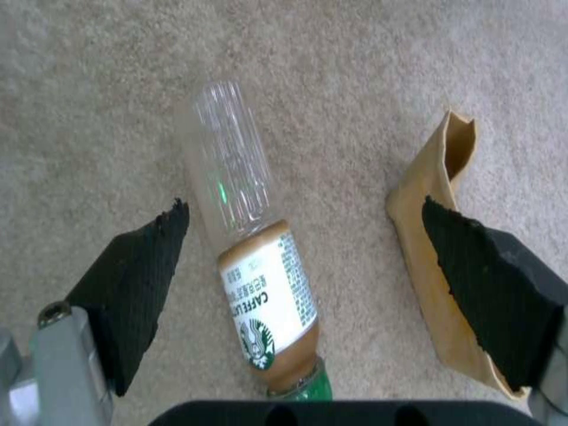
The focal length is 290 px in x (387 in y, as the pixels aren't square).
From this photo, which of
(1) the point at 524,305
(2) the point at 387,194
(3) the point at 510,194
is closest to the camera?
(1) the point at 524,305

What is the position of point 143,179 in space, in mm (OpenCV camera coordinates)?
(-96, -16, 193)

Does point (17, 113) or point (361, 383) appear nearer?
point (17, 113)

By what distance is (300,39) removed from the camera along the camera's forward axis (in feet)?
0.892

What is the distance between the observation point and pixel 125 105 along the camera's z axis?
198 mm

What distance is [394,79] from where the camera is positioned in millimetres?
317

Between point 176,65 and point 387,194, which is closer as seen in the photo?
point 176,65

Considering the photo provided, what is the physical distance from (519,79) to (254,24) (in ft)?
1.366

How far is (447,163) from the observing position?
0.252 meters

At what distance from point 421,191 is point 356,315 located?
9.5cm

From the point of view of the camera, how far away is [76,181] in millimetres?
177

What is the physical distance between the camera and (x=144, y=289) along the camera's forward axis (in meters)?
0.086

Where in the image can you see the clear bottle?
(248, 236)

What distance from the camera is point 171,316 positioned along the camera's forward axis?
18.5 centimetres

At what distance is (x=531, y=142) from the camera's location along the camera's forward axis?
16.08 inches

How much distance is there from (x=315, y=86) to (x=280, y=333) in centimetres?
17.8

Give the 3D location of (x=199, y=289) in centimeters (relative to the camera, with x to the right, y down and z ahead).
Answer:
(-5.8, 3.9, 19.5)

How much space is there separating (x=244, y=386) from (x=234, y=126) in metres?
0.129
